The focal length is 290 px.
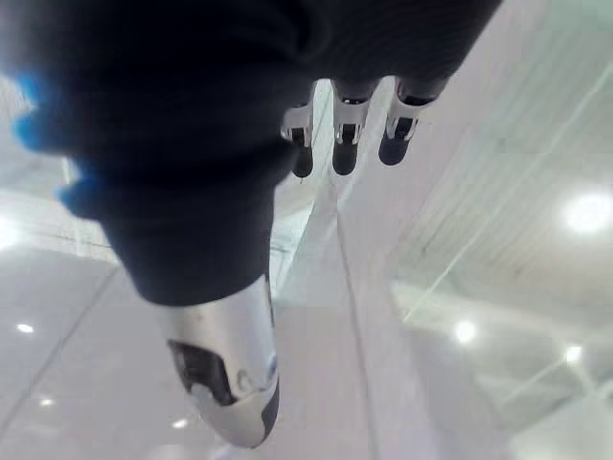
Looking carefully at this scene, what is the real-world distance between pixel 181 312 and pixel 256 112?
4.2 cm

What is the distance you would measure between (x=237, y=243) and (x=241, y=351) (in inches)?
1.07

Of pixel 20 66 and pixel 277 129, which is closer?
pixel 20 66

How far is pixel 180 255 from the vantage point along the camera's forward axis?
59mm

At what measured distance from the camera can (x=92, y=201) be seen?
1.73 inches

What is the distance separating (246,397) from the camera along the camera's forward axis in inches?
3.04

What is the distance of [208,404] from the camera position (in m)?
0.075

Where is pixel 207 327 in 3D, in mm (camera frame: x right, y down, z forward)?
(-20, 19, 62)

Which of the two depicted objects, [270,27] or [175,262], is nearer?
[270,27]

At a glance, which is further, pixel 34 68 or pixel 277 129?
pixel 277 129

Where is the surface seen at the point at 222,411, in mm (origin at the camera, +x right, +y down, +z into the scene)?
(-20, 46, 77)

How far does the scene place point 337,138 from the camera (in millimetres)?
170

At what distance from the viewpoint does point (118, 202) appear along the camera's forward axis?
5.0 centimetres

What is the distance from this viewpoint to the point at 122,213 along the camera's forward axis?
1.97 inches

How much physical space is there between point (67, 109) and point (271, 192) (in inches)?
1.38

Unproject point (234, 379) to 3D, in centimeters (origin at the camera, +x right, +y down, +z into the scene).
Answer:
(-1.6, 3.6, 7.4)

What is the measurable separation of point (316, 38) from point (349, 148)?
138 millimetres

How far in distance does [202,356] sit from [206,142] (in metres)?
0.045

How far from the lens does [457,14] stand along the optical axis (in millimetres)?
49

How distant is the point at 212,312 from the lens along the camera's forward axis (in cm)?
6.1
